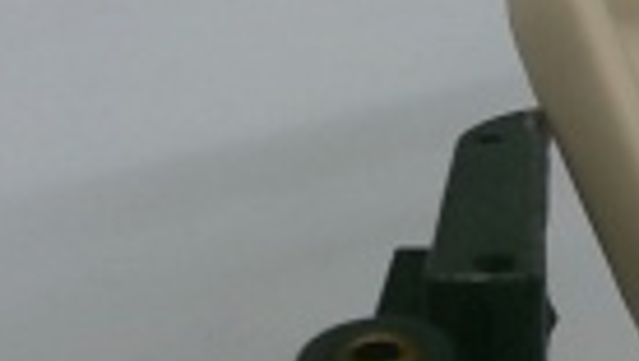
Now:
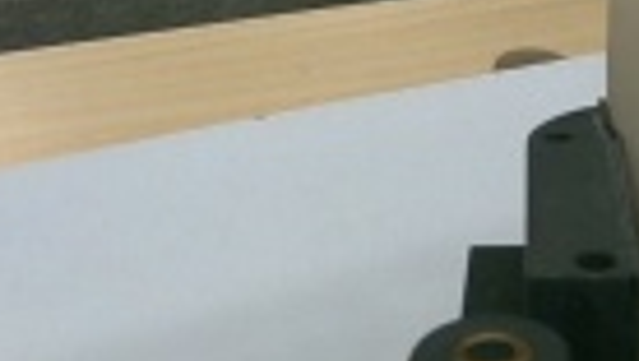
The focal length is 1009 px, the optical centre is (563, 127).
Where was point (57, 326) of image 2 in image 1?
[39, 65]
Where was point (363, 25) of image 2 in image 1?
out of view
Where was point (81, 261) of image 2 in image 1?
out of view
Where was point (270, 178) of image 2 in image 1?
out of view
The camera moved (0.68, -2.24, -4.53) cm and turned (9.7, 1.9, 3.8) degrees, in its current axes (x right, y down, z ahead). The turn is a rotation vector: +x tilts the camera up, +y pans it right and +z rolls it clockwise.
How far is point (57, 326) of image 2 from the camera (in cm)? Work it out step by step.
Same point in image 1: (39, 65)
Lens distortion: small
With the camera's turn undone = (39, 65) rotated by (-9.7, -1.9, -3.8) degrees = (-5, 274)
Shift in x = -5 - 57 = -62 px
Pixels from centre = -5 - 563 = -568 px
Depth = (focal length × move right - pixels from centre × move ahead) / shift = (1009 × 0.68 - (-568) × (-4.53)) / (-62) = (686.12 - 2573.04) / (-62) = -1886.92 / (-62) = 30.4 cm
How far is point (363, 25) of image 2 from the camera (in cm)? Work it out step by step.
Same point in image 1: out of view, so can't triangulate
Estimated depth ≈ 50.4 cm
